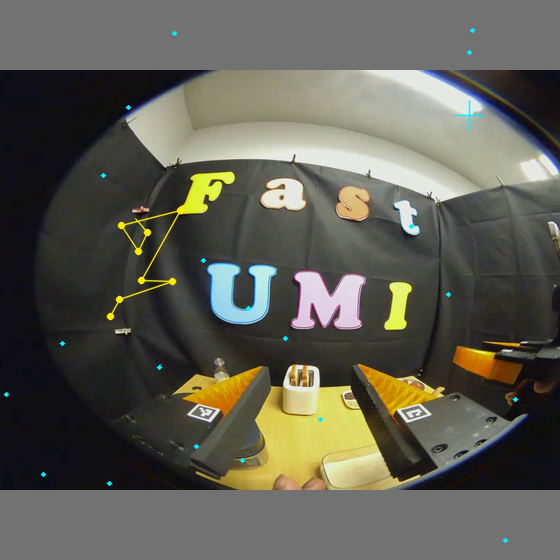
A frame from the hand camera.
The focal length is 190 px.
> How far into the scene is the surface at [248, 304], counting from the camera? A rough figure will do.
Around 861 mm
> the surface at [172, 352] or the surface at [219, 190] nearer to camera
The surface at [172, 352]
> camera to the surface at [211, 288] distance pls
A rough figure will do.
Around 860 mm
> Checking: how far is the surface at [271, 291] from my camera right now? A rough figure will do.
Around 868 mm
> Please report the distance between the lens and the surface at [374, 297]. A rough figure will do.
Around 857 mm
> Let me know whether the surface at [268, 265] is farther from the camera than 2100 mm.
No
